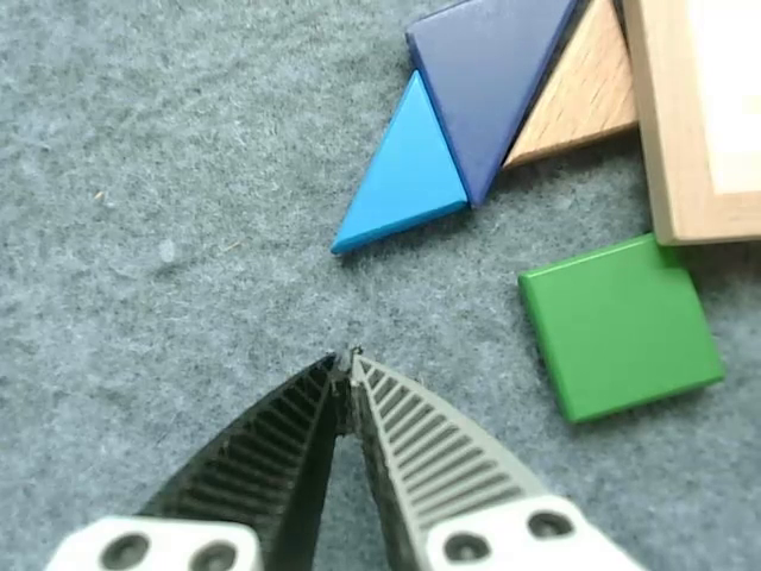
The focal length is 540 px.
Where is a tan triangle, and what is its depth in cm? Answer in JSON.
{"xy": [589, 95], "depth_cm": 12.3}
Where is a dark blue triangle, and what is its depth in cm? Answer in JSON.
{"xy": [495, 71], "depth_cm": 12.4}
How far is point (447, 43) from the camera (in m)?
0.126
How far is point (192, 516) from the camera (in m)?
0.079
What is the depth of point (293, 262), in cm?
13.7
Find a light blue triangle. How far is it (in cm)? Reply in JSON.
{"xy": [410, 174], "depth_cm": 12.6}
